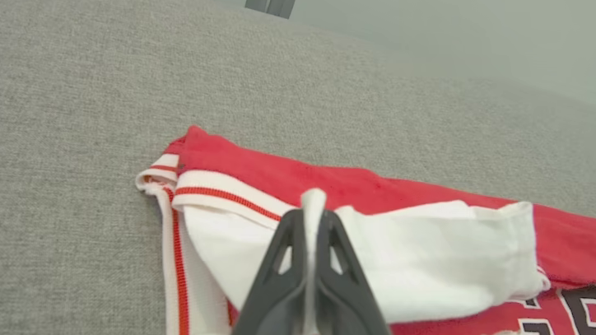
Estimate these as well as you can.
Looking through the camera, the spot at (244, 183) is about 17.0 centimetres away.
Measured in 3D, the distance from the spot at (244, 183) to the spot at (564, 328) is 17.8 centimetres.
Between the spot at (564, 328) and the spot at (184, 305), the nearer to the camera turns out to be the spot at (184, 305).
The camera sees the spot at (95, 215) at a depth of 15.4 centimetres.
